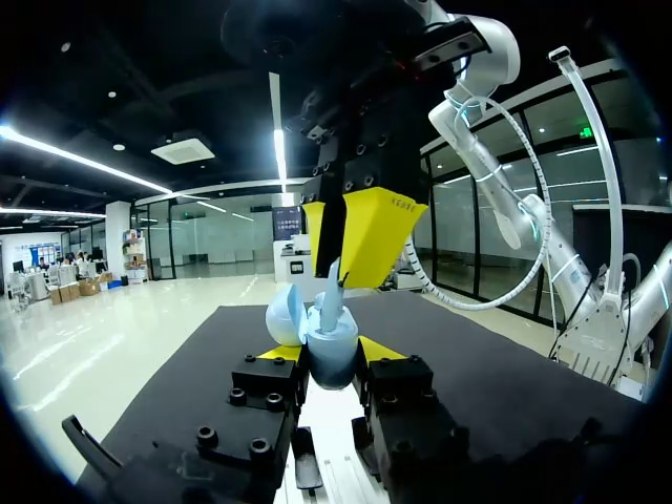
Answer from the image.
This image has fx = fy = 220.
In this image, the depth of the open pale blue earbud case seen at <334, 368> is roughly 0.3 ft.
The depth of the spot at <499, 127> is 6.3 ft.
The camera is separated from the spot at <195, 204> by 14.7 ft.
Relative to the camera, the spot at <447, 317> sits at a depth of 1.7 ft.
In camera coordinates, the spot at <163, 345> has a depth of 4.7 ft.
